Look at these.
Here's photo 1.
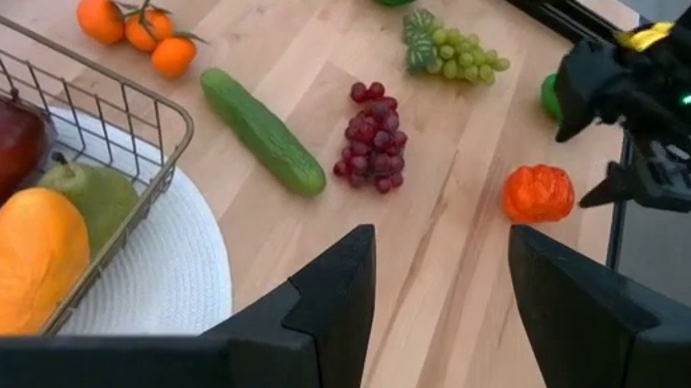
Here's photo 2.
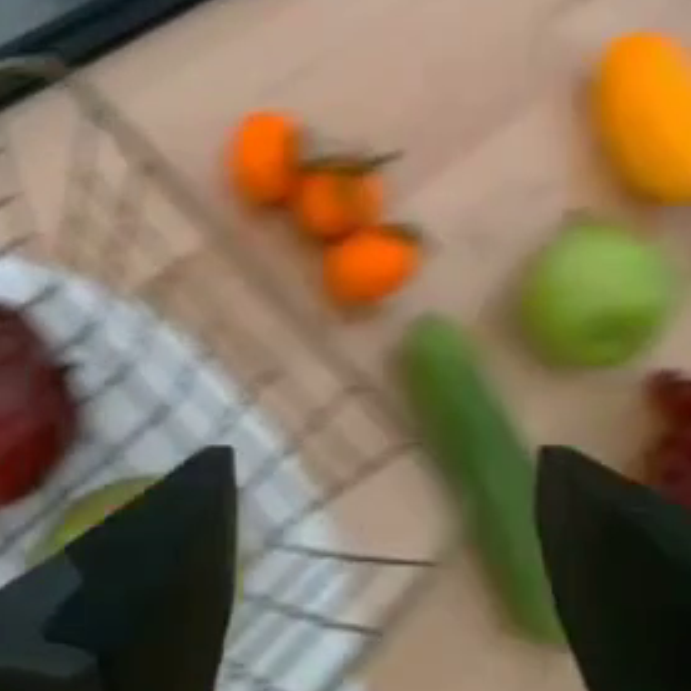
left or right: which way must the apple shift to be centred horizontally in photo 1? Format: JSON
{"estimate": "right"}
